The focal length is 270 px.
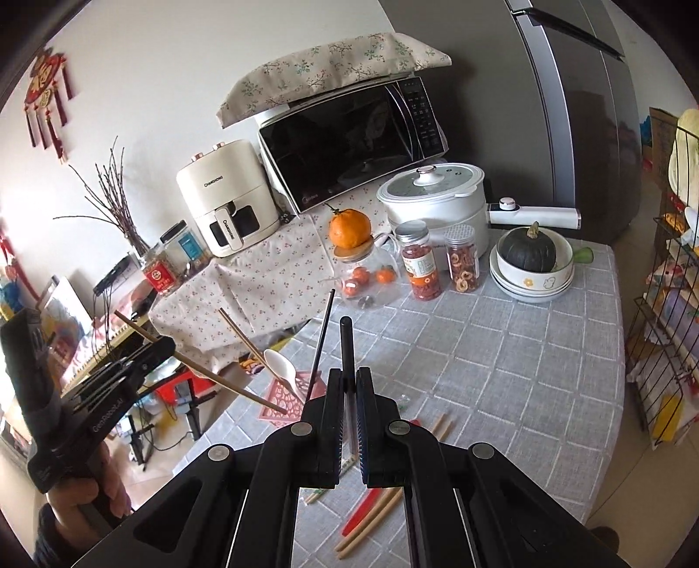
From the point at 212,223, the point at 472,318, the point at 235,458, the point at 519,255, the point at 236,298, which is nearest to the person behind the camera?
the point at 235,458

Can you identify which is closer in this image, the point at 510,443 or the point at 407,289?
the point at 510,443

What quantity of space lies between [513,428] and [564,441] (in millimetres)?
78

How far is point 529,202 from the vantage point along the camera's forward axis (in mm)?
622

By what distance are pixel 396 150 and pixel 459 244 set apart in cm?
36.8

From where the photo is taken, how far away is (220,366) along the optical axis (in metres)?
0.784

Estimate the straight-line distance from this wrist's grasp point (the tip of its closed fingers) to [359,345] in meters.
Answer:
0.362

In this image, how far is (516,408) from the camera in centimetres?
29.5

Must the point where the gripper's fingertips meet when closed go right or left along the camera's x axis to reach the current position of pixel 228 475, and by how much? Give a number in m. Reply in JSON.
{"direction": "left", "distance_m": 0.035}

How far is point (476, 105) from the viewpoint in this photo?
566mm

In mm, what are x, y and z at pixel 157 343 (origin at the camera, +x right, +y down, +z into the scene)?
(-164, 31, 184)

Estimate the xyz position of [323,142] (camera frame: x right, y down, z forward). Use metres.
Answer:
(-0.067, -0.391, 0.551)

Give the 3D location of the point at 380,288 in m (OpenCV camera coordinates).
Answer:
(0.065, -0.042, 0.589)

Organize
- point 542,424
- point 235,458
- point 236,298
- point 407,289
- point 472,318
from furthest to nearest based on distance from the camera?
point 236,298 > point 407,289 > point 472,318 > point 542,424 > point 235,458

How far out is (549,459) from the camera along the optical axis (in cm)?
22.3

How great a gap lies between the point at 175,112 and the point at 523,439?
121.4 cm

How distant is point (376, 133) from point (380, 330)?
1.601ft

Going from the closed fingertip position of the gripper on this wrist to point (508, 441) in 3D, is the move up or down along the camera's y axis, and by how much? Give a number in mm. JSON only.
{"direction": "down", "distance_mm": 134}

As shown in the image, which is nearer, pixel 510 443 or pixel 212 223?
pixel 510 443

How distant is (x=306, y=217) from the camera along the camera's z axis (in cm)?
69.8

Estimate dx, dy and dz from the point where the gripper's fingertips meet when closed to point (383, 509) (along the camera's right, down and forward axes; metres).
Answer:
(0.039, 0.213, 0.134)

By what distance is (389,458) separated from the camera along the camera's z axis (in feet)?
0.225

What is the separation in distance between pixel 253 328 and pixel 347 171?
51.5cm

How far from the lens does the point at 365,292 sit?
1.967ft

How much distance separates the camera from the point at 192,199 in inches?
22.96

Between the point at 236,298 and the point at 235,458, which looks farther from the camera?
the point at 236,298

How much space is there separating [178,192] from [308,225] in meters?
0.539
